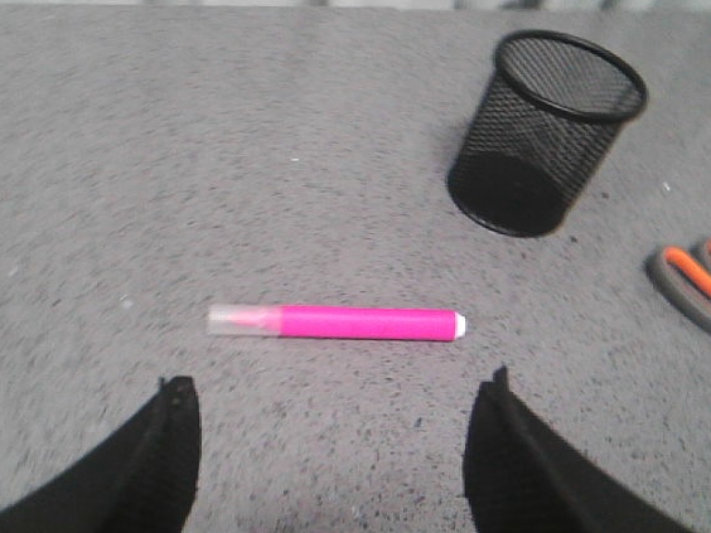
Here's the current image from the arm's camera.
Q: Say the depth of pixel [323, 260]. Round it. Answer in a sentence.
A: Pixel [323, 260] sits about 35 centimetres away.
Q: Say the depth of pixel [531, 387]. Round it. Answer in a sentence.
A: Pixel [531, 387] sits about 32 centimetres away.
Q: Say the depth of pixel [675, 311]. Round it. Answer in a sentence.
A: Pixel [675, 311] sits about 38 centimetres away.
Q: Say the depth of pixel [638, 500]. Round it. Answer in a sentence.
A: Pixel [638, 500] sits about 8 centimetres away.
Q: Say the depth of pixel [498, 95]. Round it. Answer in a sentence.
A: Pixel [498, 95] sits about 34 centimetres away.
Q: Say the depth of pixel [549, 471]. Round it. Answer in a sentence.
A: Pixel [549, 471] sits about 8 centimetres away.
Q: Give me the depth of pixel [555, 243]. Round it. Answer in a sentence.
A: It's roughly 40 centimetres from the lens.
